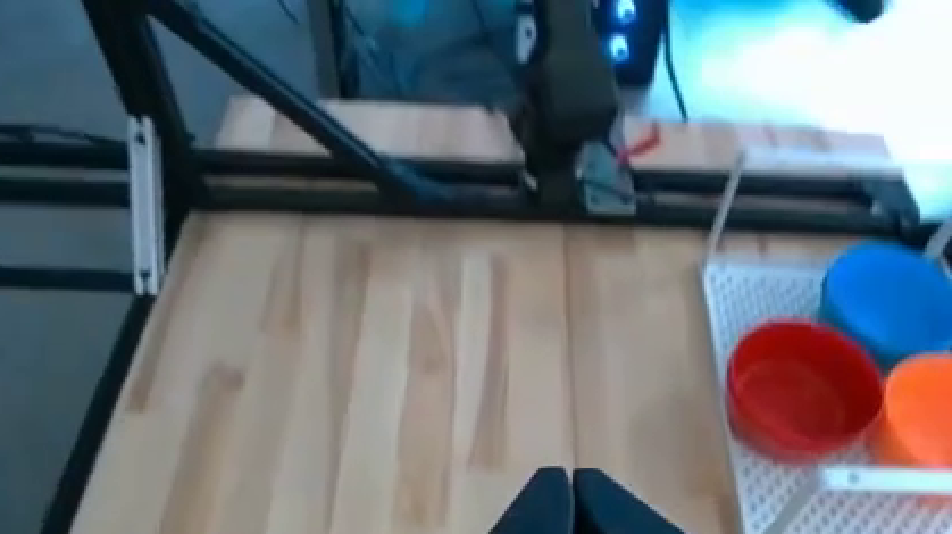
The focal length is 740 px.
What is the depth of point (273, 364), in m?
0.629
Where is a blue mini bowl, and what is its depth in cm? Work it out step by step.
Pixel: (891, 303)
Edges: (836, 259), (950, 349)
Apparent size = √((950 - 836)² + (349 - 259)²) = 145 px
True size ≈ 12.2 cm
Distance = focal length · true size / apparent size = 740 · 12.2 / 145 = 62.3 cm
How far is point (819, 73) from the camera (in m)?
2.486
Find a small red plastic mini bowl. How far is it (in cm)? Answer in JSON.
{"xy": [805, 385], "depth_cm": 62.9}
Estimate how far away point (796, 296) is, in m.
0.706
